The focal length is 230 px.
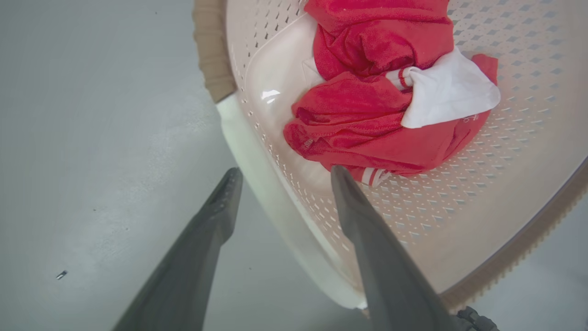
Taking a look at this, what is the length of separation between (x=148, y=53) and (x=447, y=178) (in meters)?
0.339

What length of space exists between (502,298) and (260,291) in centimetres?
48.3

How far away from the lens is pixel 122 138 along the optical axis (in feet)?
0.751

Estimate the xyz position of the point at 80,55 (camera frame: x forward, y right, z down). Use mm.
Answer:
(211, -210, -102)

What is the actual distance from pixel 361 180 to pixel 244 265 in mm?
177

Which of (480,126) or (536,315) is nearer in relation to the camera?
(480,126)

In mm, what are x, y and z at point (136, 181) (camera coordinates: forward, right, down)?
(232, -165, 24)

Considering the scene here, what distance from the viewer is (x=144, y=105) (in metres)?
0.232

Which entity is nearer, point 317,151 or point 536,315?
point 317,151

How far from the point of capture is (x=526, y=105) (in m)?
0.239

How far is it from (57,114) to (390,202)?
1.144 ft

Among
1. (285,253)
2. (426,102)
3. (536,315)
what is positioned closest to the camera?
(426,102)

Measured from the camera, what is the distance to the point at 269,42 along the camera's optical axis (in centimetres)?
22.1

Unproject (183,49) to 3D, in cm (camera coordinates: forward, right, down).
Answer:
(23.0, -11.4, -11.3)

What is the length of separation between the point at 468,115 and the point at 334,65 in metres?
0.151

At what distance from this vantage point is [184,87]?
9.35 inches

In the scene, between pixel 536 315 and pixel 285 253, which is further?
pixel 536 315

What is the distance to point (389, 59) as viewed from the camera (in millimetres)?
201

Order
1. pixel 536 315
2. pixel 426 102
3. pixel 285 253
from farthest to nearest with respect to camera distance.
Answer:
pixel 536 315 → pixel 285 253 → pixel 426 102

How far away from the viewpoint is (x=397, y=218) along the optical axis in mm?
216

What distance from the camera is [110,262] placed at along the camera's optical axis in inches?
9.04

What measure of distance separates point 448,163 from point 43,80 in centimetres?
43.1

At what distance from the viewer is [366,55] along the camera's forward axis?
0.213m
